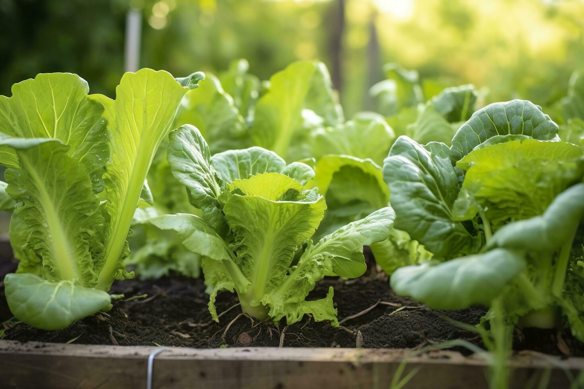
### What is the distance between the dry twig in soil located at (x=360, y=313) and the green lettuce leaf located at (x=132, y=153), measured point to point?
Just about 32.0 cm.

### What is the distance between the leafy green vegetable located at (x=262, y=228) and the surface at (x=502, y=157), measured point to point?
Just about 25.3 cm.

### What is the distance between the surface at (x=98, y=118) and the surface at (x=249, y=208), measured point to point?
Just about 19.7 cm.

